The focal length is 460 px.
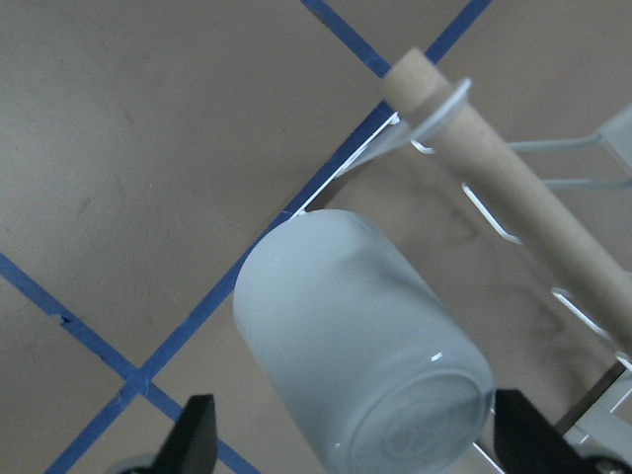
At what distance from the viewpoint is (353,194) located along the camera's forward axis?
0.276m

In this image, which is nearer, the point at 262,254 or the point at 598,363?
the point at 262,254

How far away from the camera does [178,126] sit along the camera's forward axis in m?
0.267

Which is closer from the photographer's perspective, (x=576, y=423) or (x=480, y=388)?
(x=480, y=388)

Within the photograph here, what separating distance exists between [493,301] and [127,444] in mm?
240

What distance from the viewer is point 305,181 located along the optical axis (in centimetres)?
27.4

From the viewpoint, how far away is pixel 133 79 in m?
0.264

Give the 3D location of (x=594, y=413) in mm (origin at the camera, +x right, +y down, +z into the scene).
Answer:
(175, 115, 291)

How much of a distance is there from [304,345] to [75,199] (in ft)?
0.639

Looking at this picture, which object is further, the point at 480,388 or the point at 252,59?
the point at 252,59

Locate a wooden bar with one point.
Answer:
(493, 168)

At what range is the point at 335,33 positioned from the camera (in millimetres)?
271

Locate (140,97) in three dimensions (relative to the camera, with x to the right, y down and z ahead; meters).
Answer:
(-0.105, -0.079, 0.265)

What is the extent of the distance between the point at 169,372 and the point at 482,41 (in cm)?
27.5

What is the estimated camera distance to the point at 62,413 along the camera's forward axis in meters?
0.271

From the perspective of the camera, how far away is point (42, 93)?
0.855ft

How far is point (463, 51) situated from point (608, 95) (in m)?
0.097

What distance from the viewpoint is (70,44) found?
0.260 metres
